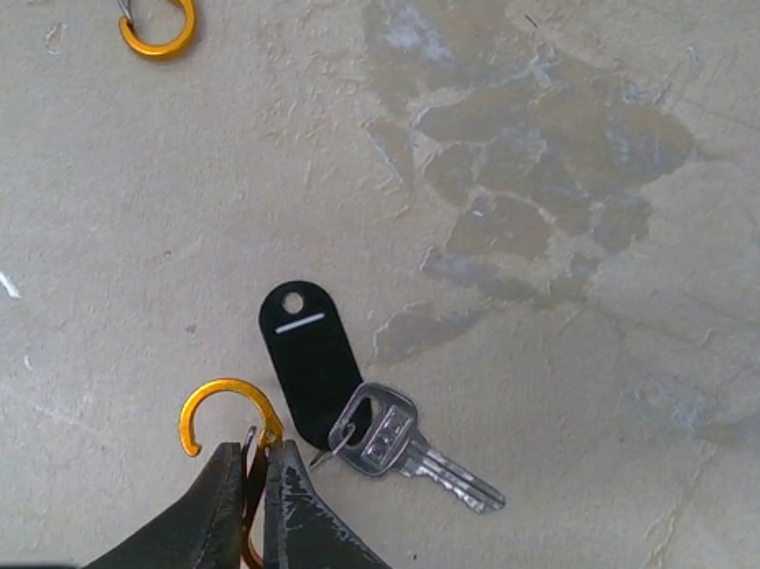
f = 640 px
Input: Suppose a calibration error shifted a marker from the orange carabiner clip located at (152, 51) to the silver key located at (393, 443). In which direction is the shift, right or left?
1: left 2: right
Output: 2
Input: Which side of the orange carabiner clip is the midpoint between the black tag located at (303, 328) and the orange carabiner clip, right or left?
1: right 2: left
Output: 1
